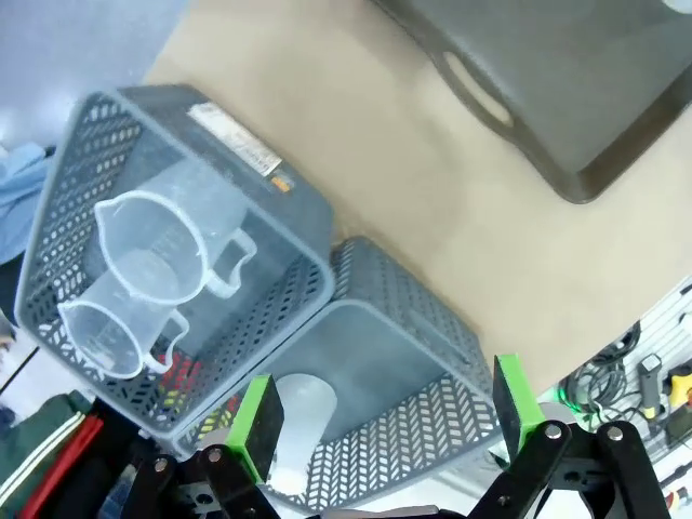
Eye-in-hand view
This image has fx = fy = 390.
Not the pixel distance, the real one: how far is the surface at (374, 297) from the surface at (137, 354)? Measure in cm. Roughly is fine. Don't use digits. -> Twenty-five centimetres.
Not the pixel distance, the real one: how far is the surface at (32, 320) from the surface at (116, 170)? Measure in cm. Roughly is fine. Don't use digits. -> Nineteen centimetres.
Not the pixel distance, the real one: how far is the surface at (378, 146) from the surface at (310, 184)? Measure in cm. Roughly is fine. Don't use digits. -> Seven centimetres.
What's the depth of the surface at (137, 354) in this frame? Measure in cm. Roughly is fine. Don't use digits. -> Thirty-six centimetres.
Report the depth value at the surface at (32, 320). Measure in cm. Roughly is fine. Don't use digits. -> Thirty-three centimetres.
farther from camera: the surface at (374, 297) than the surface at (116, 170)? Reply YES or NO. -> NO.
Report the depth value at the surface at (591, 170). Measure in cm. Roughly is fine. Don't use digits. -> Thirty-one centimetres.
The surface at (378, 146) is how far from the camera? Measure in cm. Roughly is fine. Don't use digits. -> Thirty-four centimetres.
